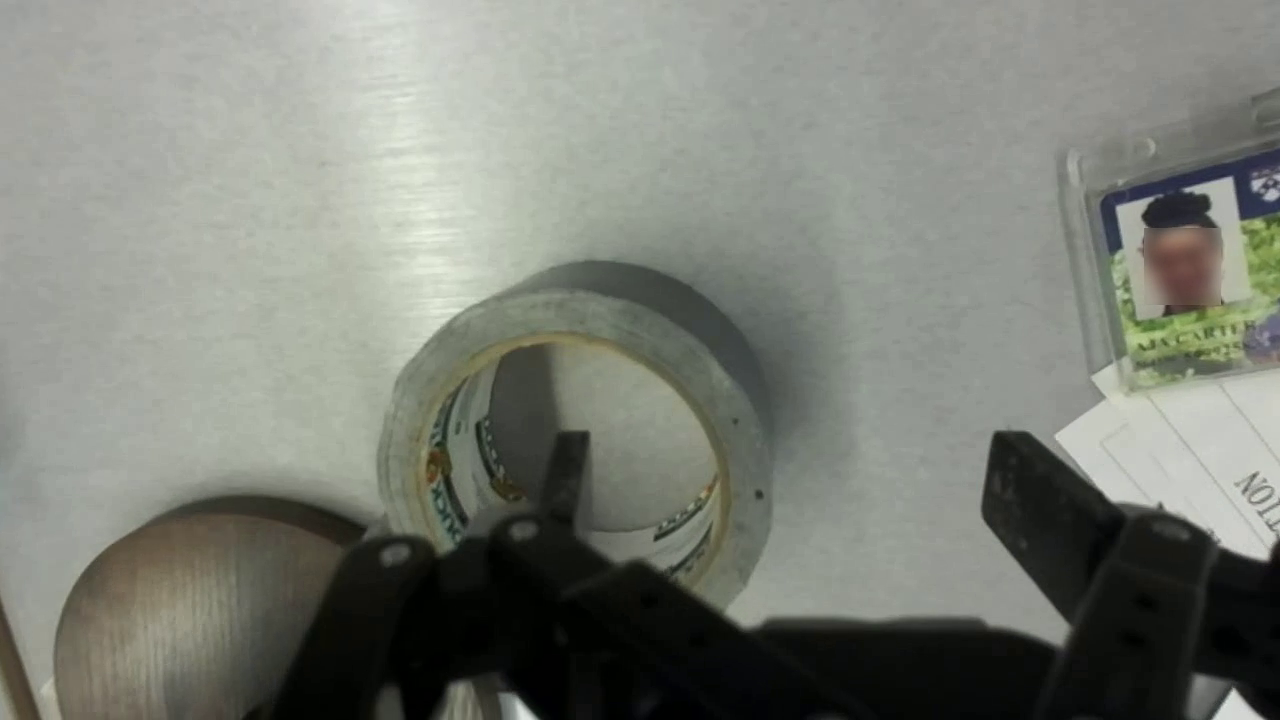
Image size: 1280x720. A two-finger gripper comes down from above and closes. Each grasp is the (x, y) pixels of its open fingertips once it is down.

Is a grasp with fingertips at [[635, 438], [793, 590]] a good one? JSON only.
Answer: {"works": true}

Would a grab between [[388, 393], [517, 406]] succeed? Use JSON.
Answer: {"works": true}

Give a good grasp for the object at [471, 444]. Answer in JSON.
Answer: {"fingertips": [[408, 314], [536, 388]]}

